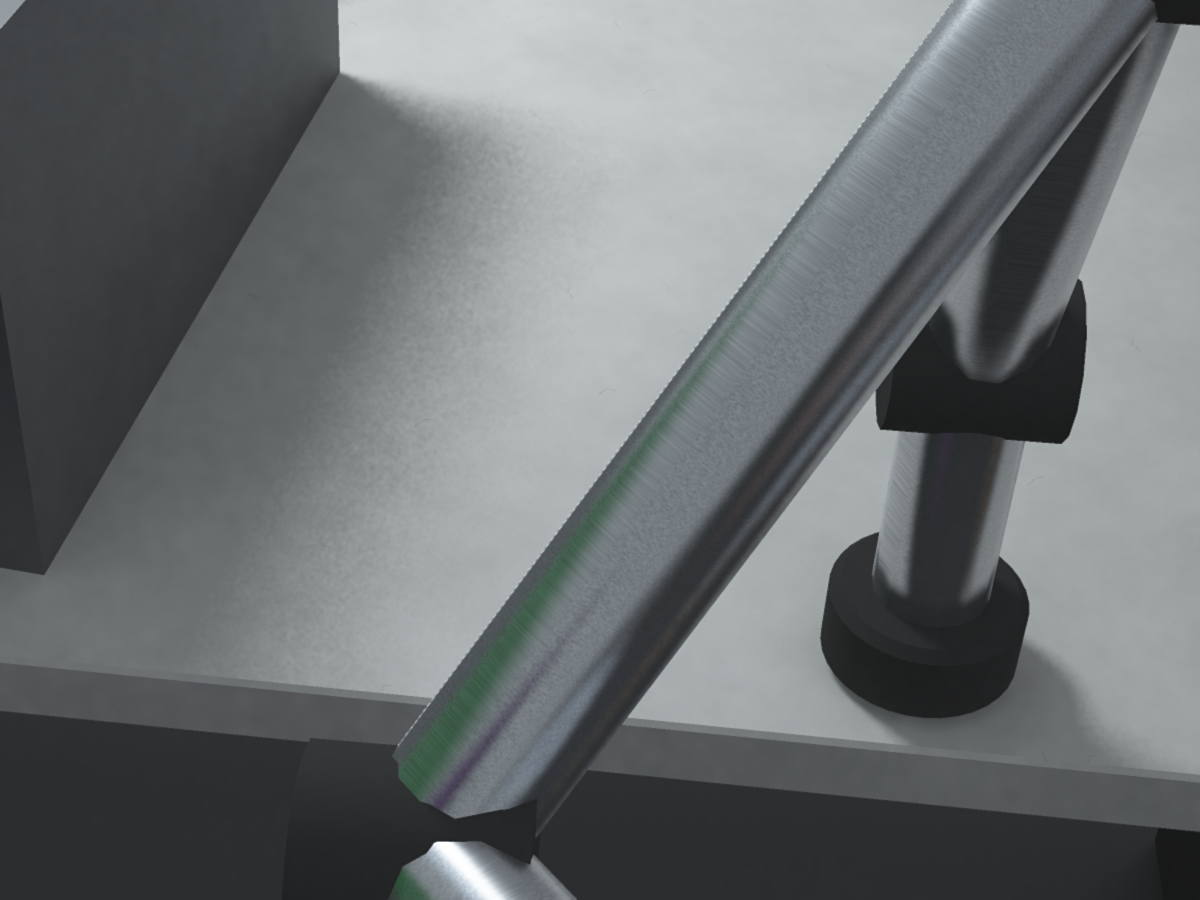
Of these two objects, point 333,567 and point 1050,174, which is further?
point 333,567

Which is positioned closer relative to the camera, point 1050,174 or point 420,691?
point 1050,174

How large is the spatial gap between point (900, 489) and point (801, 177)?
13.93 inches

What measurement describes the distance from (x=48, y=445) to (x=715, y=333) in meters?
0.360

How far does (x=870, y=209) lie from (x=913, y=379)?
0.186m

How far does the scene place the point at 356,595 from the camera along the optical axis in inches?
32.56

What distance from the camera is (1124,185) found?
108.4cm

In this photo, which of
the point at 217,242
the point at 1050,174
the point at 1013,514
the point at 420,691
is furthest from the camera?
the point at 217,242

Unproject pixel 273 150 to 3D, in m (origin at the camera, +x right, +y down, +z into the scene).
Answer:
(-0.157, -0.144, 1.036)

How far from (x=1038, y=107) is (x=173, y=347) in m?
0.509

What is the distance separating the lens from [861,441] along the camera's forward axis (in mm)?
915

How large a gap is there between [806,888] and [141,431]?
3.102 feet

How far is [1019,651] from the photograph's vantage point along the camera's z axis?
0.794 metres

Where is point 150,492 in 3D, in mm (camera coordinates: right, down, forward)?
(-181, 17, 867)

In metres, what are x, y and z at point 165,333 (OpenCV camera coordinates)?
(-0.186, -0.050, 0.922)

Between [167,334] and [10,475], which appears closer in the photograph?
[10,475]

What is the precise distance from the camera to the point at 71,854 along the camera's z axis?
168.9cm

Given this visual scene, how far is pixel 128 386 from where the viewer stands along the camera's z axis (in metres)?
0.887

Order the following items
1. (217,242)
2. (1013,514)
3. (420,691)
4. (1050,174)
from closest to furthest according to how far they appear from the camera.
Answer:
(1050,174) < (420,691) < (1013,514) < (217,242)

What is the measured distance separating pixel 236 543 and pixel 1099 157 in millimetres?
396

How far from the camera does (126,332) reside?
0.874 metres

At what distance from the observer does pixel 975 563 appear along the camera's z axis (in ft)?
2.498

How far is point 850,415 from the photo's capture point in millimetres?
540
